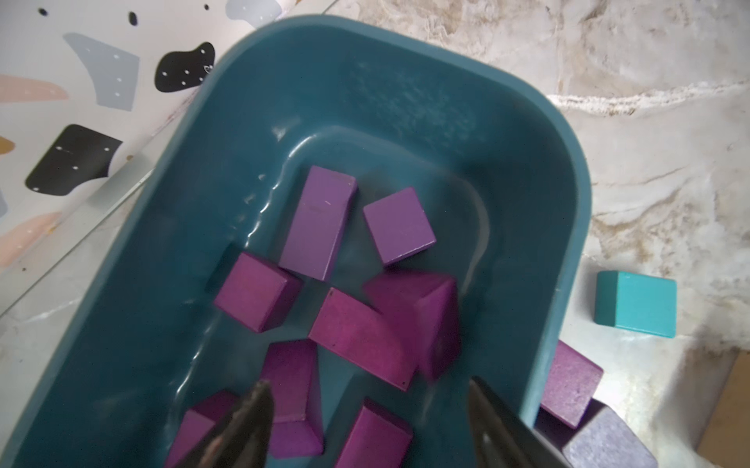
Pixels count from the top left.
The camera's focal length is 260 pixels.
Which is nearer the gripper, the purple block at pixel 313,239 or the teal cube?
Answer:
purple block
